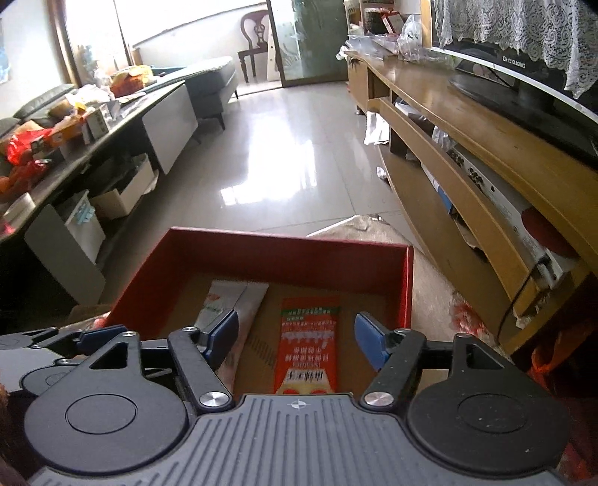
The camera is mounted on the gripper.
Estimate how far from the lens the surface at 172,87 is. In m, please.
1.081
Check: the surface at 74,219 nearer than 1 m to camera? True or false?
true
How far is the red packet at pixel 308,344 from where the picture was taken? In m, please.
0.250
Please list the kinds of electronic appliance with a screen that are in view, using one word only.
Television
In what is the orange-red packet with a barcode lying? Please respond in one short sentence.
The packet is lying in an open box with red sides.
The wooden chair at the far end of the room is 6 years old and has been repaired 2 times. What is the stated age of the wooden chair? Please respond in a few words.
6 years old
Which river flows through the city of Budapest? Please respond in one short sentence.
The Danube flows through Budapest.
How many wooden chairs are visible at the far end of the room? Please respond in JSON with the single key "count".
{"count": 1}
